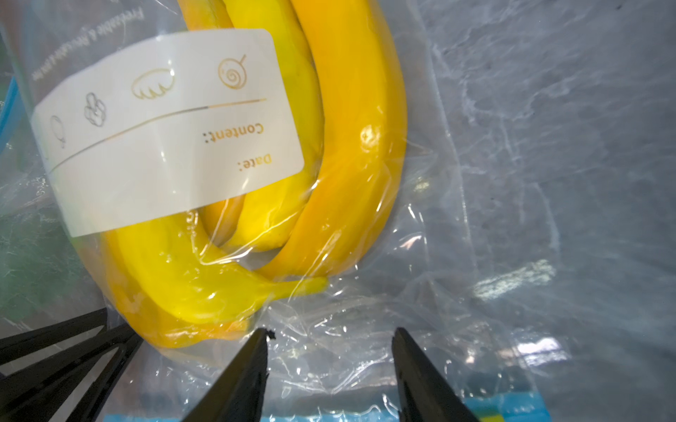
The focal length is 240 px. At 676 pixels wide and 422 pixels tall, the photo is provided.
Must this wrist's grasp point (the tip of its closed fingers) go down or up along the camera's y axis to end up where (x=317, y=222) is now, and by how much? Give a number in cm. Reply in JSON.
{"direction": "up", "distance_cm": 4.4}

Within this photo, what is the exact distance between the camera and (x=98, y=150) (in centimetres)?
8.3

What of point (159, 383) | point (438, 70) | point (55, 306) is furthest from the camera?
point (55, 306)

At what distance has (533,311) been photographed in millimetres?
99

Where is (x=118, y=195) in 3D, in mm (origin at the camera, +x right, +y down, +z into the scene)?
(-77, -4, 86)

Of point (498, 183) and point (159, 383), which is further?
point (159, 383)

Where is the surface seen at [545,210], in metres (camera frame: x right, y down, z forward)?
(0.091, 0.002, 0.100)

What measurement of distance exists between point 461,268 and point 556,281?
0.114 feet

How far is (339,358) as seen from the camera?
4.98 inches

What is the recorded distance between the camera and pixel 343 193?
98 mm

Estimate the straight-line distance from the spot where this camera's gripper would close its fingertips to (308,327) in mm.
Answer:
43

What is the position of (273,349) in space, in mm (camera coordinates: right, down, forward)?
(-34, 79, 141)

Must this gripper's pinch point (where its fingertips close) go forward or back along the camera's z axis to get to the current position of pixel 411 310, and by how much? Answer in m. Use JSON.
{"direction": "forward", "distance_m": 0.020}

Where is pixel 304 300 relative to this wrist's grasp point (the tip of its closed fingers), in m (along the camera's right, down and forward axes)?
(-0.015, 0.000, 0.041)

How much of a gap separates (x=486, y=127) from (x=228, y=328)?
14.9 cm

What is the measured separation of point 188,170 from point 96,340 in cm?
15.3

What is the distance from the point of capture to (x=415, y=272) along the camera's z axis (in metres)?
0.116

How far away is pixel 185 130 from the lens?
0.078 meters

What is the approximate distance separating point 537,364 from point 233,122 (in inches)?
5.82

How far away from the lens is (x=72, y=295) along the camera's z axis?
0.218 meters

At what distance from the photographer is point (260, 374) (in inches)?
3.36

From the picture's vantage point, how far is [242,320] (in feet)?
0.356

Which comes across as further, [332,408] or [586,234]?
[332,408]

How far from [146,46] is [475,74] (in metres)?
0.133

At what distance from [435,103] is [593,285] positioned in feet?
0.313

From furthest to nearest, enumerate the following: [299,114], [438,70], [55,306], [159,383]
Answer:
[55,306] > [159,383] > [438,70] > [299,114]

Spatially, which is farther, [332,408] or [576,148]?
[332,408]
